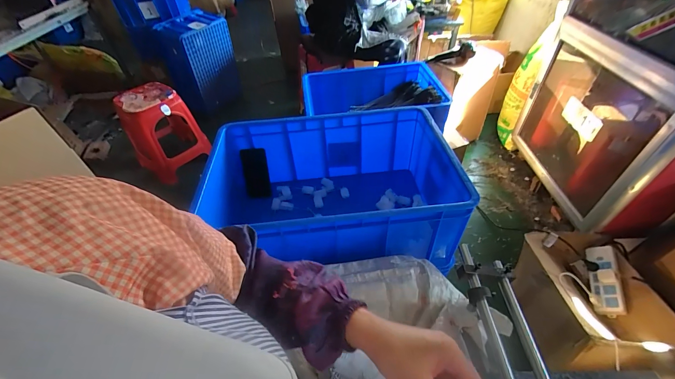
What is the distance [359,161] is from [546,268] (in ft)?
2.386

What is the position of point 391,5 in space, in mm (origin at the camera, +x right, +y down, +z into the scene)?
(353, -1193, 1917)

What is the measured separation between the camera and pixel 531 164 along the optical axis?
163.4cm

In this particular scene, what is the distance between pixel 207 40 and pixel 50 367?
102.55 inches

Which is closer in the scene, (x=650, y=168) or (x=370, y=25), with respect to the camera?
(x=650, y=168)

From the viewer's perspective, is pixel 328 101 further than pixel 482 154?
No

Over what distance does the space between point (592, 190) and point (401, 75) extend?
0.983 m

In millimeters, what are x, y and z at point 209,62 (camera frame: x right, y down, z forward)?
(-1021, -1009, 2360)

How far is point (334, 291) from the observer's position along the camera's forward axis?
33.7 cm

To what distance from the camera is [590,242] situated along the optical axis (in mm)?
1114

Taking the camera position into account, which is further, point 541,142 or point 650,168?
point 541,142

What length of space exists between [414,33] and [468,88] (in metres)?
0.442

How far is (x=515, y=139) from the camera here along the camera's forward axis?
1701mm

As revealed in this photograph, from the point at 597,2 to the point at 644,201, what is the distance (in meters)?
1.349

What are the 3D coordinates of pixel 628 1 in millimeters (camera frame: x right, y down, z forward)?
(1456, -943, 1474)

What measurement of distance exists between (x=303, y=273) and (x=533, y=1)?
2669 mm

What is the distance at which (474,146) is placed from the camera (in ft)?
6.674

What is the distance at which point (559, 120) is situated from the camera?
57.95 inches

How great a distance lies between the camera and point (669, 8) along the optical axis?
81.4 centimetres

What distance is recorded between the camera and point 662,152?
2.872 ft

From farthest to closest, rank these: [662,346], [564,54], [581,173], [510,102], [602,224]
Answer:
[510,102], [564,54], [581,173], [602,224], [662,346]

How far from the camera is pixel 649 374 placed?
1.526 ft

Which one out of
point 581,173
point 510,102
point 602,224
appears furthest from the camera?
point 510,102
